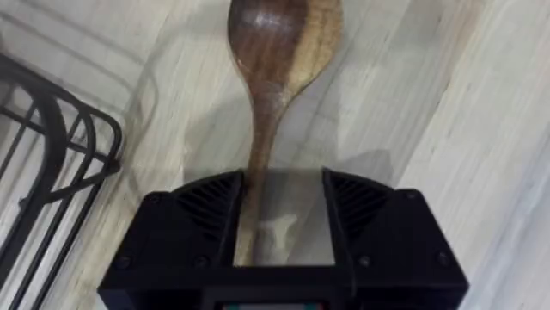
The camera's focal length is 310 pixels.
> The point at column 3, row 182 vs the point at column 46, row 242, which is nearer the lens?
the point at column 46, row 242
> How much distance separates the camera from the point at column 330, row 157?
20.9 cm
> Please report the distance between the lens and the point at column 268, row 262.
21.1 cm
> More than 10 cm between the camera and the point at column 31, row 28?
yes
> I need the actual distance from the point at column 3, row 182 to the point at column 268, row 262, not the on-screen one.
18.1 cm
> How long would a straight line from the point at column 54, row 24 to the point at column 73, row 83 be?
3.9 cm
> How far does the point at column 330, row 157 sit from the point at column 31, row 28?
21.0 cm
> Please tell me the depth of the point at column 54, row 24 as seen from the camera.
20.2 cm
